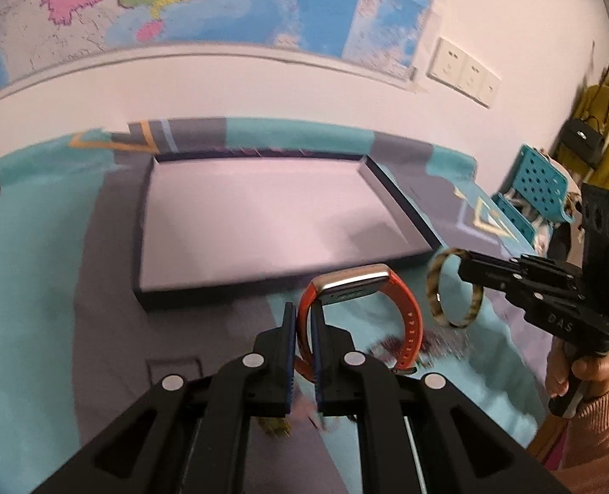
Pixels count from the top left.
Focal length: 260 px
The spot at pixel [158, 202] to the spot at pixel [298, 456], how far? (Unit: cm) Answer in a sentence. Between the spot at pixel [158, 202] and the spot at pixel [298, 456], the distance is 26.8 cm.
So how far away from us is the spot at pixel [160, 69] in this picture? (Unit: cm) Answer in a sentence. From the viewpoint of this photo, the spot at pixel [160, 69] is 24.5 cm away.
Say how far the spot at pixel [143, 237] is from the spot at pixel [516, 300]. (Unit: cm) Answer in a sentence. The vector from the spot at pixel [143, 237] to the spot at pixel [516, 300] has a length of 29.5 cm.
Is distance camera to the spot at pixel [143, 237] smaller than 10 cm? no
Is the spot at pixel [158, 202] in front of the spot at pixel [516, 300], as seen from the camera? no
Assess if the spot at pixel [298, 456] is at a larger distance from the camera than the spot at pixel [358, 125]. no
